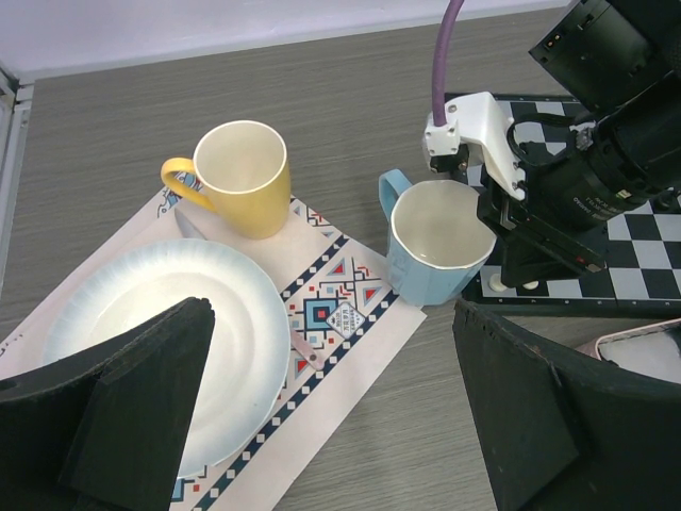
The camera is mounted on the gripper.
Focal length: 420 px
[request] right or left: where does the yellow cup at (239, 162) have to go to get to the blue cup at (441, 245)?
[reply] right
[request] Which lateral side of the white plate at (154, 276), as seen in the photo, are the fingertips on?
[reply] right
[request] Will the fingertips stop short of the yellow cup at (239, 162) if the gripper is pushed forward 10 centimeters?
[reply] yes
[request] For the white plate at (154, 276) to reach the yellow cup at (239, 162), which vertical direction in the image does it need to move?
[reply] up
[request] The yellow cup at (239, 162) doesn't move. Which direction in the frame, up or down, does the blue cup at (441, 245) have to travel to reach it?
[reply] up
